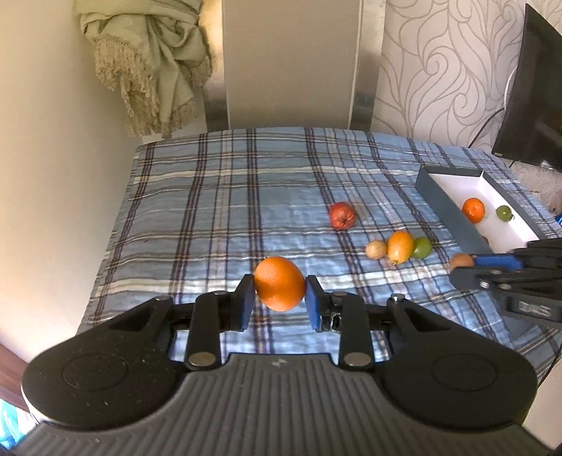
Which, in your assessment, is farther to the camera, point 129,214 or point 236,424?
point 129,214

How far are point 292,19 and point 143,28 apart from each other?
29.7 cm

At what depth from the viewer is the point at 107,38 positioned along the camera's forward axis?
0.847 feet

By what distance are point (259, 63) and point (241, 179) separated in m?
0.282

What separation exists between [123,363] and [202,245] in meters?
0.251

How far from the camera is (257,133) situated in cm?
45.4

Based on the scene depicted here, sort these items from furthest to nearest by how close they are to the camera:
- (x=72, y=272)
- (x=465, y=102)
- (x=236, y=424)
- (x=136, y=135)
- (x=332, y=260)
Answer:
(x=465, y=102)
(x=136, y=135)
(x=72, y=272)
(x=332, y=260)
(x=236, y=424)

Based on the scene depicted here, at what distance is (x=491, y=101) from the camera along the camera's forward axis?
0.564 metres

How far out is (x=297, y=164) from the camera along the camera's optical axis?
0.433 meters

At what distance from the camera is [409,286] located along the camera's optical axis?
25.7 centimetres

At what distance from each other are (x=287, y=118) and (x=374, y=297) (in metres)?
0.459

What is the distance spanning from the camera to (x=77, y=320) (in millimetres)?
324

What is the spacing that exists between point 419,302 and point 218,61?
553mm

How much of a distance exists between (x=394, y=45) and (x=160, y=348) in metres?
0.706

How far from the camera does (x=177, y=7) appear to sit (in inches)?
12.40

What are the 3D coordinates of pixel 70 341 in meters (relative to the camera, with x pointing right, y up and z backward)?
(-0.063, -0.036, -0.053)

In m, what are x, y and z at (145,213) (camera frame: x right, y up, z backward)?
(-0.194, 0.010, -0.343)

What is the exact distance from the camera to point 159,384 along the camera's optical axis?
0.048 metres

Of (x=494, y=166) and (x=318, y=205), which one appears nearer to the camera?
(x=318, y=205)

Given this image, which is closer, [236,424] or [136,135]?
[236,424]

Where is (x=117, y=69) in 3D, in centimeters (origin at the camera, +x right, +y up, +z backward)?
(-24.9, 23.1, -29.6)

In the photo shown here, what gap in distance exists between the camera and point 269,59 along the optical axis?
481mm

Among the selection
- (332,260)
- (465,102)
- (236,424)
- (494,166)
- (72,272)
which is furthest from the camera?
(465,102)
